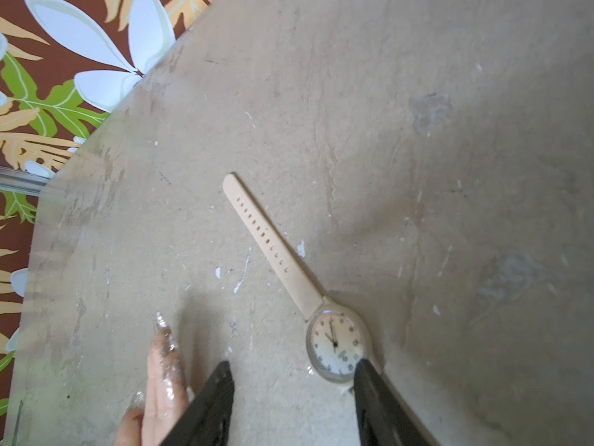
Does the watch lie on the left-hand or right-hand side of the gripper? Right
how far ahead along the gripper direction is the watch 2.8 centimetres
